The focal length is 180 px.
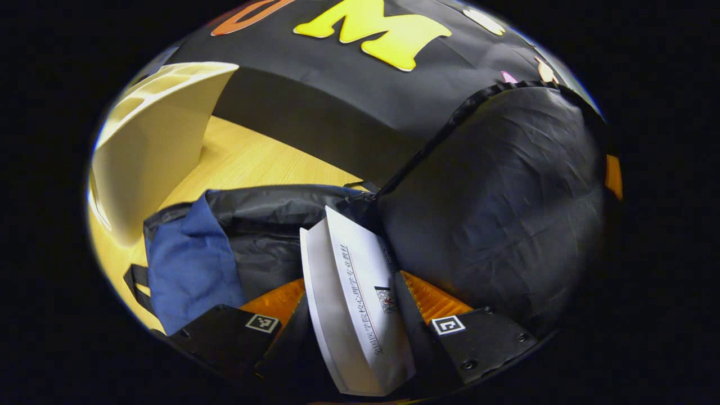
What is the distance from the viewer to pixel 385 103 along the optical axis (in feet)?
1.146

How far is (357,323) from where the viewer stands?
82mm

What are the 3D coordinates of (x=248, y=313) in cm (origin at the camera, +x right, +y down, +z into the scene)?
(-5.4, 6.1, 5.9)

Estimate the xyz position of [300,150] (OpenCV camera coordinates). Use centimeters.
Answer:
(-15.3, -16.2, 42.8)

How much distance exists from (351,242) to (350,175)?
0.369m

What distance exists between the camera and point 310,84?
30.3 cm

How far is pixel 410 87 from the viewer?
32.5 cm

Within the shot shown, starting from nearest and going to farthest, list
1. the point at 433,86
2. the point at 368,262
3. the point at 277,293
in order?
the point at 277,293, the point at 368,262, the point at 433,86

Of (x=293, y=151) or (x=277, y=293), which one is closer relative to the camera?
(x=277, y=293)

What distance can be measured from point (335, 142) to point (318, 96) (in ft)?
0.458

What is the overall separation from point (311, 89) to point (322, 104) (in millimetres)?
53

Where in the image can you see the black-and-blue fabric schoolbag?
(236,242)

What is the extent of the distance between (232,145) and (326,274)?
357 millimetres

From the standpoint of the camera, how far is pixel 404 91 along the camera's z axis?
1.088ft

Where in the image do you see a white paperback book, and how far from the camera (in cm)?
[351,292], 9.9 cm

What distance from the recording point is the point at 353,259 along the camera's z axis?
0.406 feet

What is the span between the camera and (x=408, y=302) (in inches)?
4.03

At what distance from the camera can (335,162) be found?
461mm

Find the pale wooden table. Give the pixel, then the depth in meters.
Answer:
(247, 163), 0.282 meters
